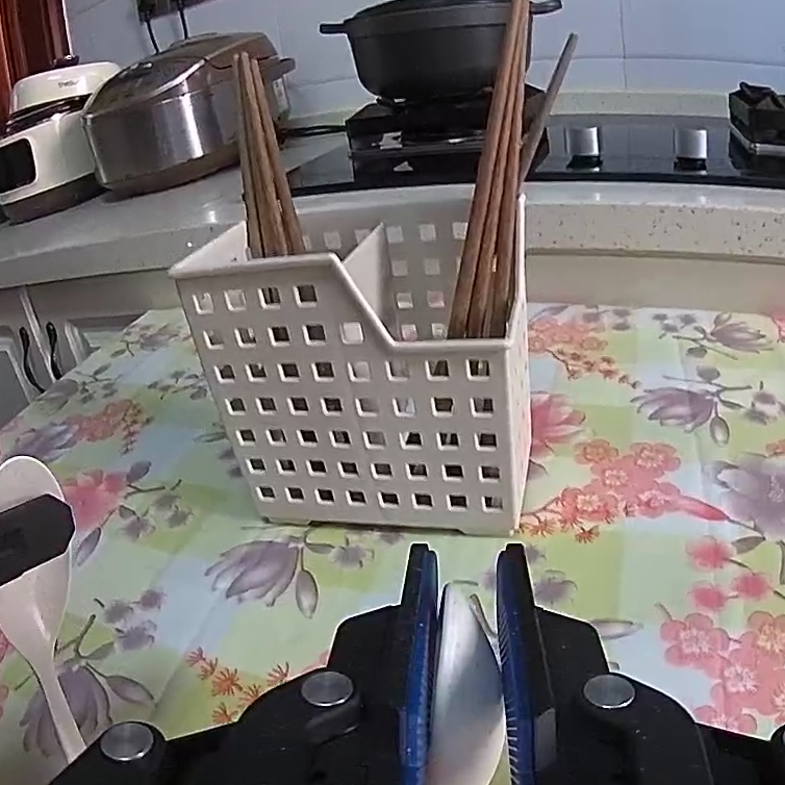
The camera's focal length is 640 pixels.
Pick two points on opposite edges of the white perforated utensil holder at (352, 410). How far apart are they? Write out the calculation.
Real size ≈ 16.1 cm
Edge pixels: (344, 208), (356, 523)
Size in the image = √((356 − 344)² + (523 − 208)²) = 315 px
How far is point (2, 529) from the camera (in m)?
0.140
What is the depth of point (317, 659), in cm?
25.9
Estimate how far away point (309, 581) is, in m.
0.298
